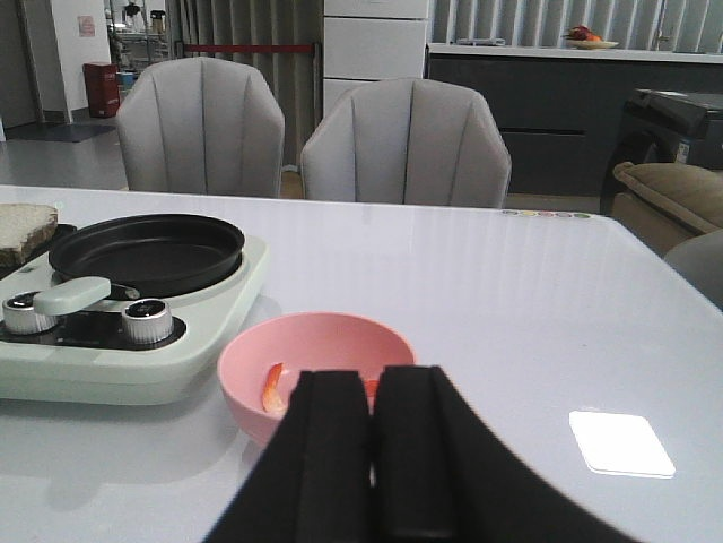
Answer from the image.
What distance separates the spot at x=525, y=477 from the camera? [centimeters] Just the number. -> 7.7
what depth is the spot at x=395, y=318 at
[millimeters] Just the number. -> 554
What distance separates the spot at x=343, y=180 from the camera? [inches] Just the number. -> 51.9
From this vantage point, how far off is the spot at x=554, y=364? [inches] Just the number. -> 19.2
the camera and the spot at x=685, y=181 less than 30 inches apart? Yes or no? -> no
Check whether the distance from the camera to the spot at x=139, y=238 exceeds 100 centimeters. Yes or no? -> no
